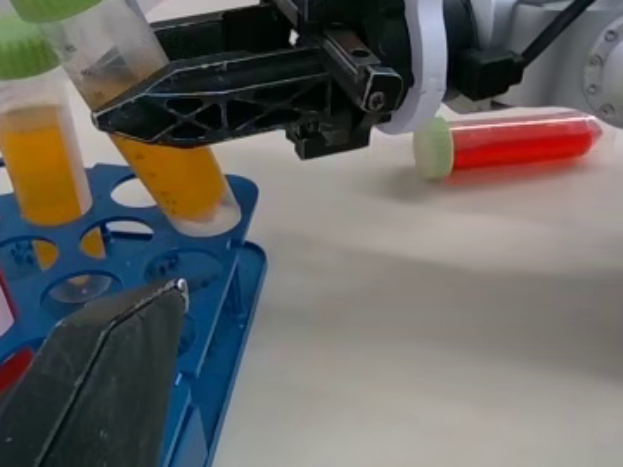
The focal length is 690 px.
<question>Let me know whether the surface at (284, 339) is farther from the camera than 0.12 m.</question>
<answer>yes</answer>
<question>Let me know whether the surface at (376, 31) is farther from the camera than 0.11 m.</question>
<answer>yes</answer>
<question>Let me know whether the surface at (533, 388) is farther from the camera than 0.4 m.</question>
<answer>no</answer>
<question>Let me know whether the surface at (565, 18) is farther from the camera than 0.1 m.</question>
<answer>yes</answer>
<question>Let me know whether the surface at (563, 2) is farther from the camera than 0.3 m.</question>
<answer>no</answer>
<question>Let me know whether the surface at (611, 243) is farther from the camera than 0.7 m.</question>
<answer>no</answer>
<question>How much distance lies between the surface at (611, 243) and the surface at (565, 18), point to point? (in metres) Roughly is fine.</question>
<answer>0.14 m</answer>
<question>What's the 3D distance the surface at (284, 339) to the surface at (533, 388)? (in metres) Roughly is fine.</question>
<answer>0.10 m</answer>
